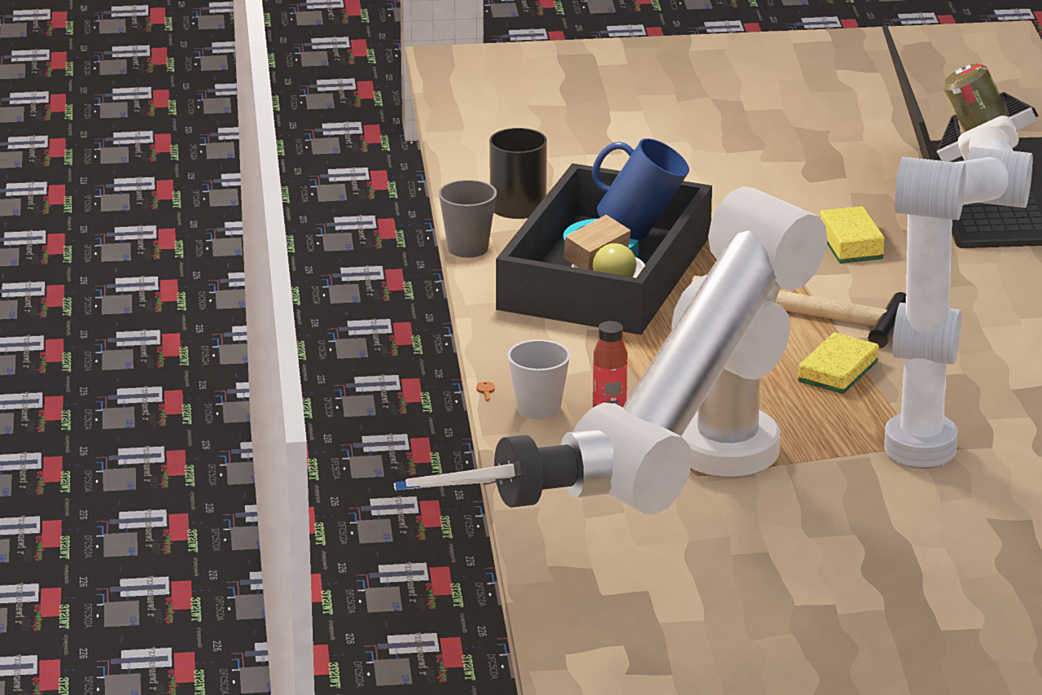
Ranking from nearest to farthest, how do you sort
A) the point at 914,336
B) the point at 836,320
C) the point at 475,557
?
the point at 914,336, the point at 836,320, the point at 475,557

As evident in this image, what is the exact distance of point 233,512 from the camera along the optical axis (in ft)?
18.753

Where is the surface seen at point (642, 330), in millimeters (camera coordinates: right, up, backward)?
(157, 22, -4864)

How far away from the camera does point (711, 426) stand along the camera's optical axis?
454.8 cm

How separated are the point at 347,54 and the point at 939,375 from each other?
2.842 meters

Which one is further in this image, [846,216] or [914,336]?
[846,216]

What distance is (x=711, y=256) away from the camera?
5052mm

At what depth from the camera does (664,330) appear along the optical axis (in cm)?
487.3

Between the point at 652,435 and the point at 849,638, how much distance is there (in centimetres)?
31.9

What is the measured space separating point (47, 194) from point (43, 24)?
73.7 centimetres

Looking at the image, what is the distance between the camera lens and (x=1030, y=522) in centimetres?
445.8

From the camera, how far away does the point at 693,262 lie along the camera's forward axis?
5.037 meters

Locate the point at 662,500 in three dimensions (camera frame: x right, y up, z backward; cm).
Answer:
(16.0, -17.2, -425.8)

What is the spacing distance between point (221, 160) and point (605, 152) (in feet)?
6.154

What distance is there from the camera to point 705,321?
436.5cm

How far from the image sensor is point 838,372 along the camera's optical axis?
4723 mm

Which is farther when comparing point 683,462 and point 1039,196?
point 1039,196
